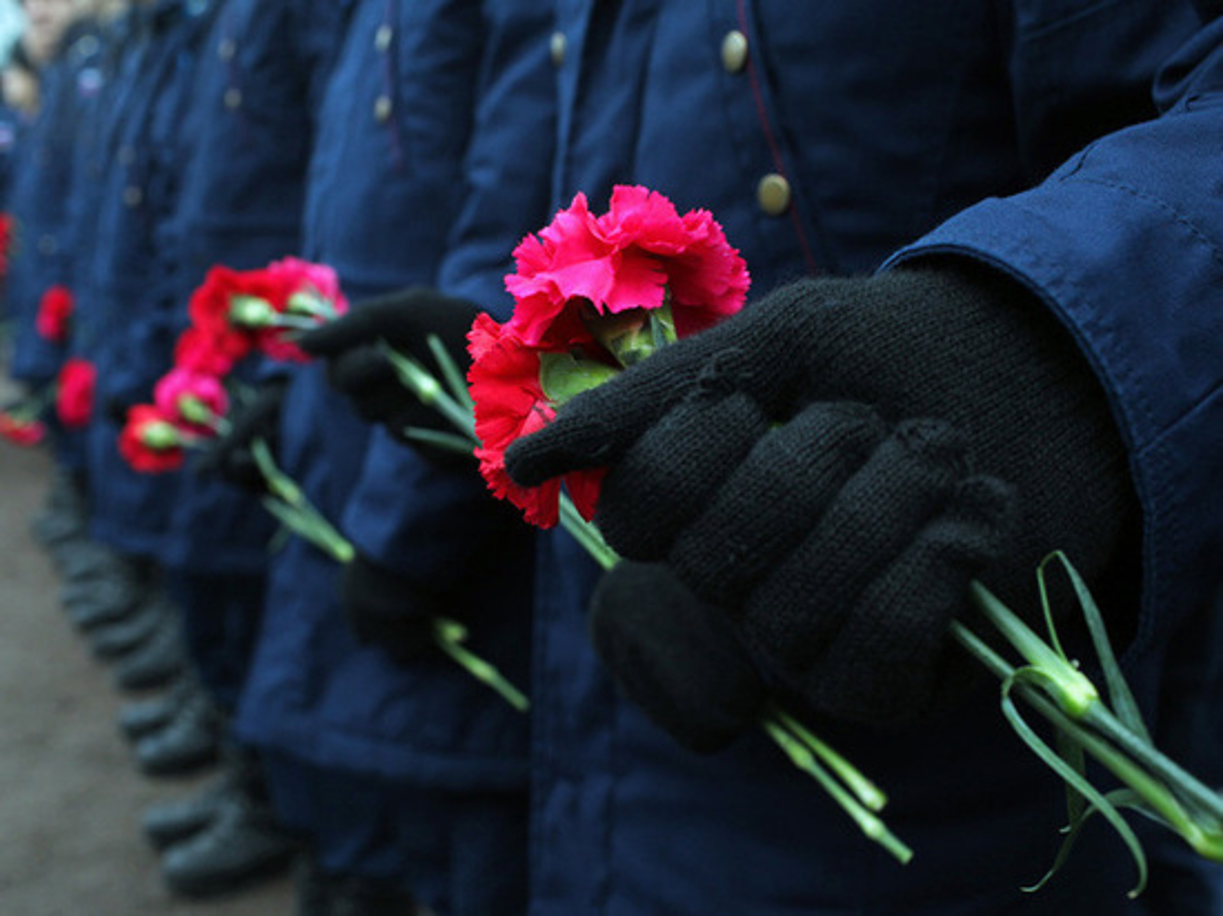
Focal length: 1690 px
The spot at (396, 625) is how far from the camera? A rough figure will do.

roughly 105 cm

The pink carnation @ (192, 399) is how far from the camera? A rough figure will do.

roughly 139 cm

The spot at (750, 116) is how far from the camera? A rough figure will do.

roughly 72 cm

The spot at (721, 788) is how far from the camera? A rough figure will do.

roughly 76 cm

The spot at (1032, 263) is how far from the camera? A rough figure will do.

roughly 56 cm

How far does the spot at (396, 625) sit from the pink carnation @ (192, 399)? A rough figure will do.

roughly 43 cm

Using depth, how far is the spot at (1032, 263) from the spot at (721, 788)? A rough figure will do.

roughly 30 cm

